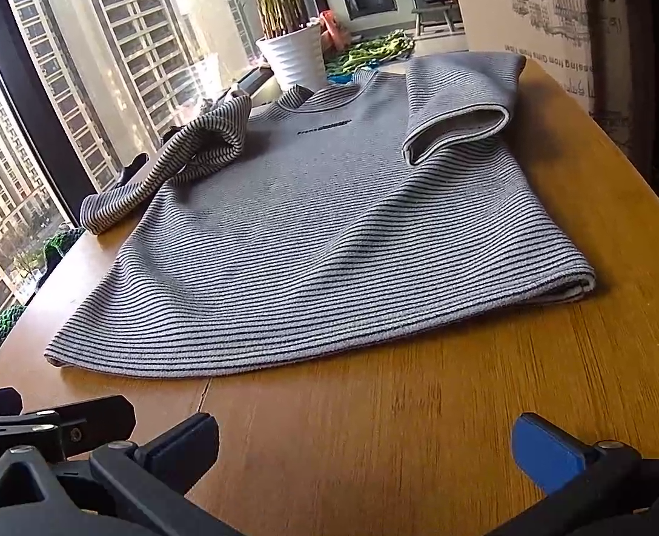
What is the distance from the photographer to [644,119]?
0.745 meters

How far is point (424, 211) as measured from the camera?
270 millimetres

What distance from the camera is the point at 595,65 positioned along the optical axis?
0.659m

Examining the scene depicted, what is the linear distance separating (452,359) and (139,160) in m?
1.425

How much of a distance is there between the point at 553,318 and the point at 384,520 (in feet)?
0.382

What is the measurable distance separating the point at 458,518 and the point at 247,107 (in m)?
0.402

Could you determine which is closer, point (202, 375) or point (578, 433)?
point (578, 433)

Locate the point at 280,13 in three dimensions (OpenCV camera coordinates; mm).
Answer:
(-257, -1238, 1951)

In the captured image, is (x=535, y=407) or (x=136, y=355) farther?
(x=136, y=355)

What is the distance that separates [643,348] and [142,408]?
24.7 cm

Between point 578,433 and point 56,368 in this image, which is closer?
point 578,433

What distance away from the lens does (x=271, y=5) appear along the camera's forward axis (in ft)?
6.368

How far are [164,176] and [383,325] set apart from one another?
0.305 meters

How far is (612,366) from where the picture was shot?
15.8 cm

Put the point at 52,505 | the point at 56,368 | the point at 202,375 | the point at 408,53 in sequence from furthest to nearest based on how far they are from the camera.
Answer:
the point at 408,53
the point at 56,368
the point at 202,375
the point at 52,505

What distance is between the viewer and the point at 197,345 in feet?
0.769

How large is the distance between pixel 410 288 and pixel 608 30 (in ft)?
2.431

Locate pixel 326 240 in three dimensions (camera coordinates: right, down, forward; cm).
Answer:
(-0.2, -1.7, 27.8)

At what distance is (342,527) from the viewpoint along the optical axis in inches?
5.64

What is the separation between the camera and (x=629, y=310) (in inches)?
6.92

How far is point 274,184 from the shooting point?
1.206ft

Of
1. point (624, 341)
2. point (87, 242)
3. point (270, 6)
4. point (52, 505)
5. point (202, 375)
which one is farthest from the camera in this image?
point (270, 6)

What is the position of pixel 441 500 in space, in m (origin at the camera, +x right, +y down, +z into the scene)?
(0.039, 0.081, 0.141)
